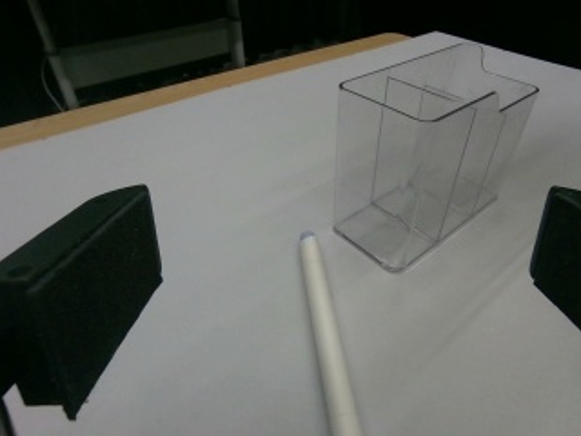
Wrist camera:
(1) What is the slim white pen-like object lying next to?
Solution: A clear plastic container
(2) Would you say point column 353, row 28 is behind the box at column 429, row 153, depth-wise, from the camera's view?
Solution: yes
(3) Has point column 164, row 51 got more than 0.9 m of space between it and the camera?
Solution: yes
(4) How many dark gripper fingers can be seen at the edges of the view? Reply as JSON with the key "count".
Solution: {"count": 2}
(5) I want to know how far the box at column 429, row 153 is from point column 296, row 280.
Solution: Between the box at column 429, row 153 and point column 296, row 280, the distance is 0.107 m.
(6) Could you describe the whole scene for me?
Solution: A clear plastic container with compartments stands on a white surface, with a slim white pen-like object lying near it. Dark gripper fingers show at the left and right edges. The background is dark, with a pale frame-like structure visible at the upper left.
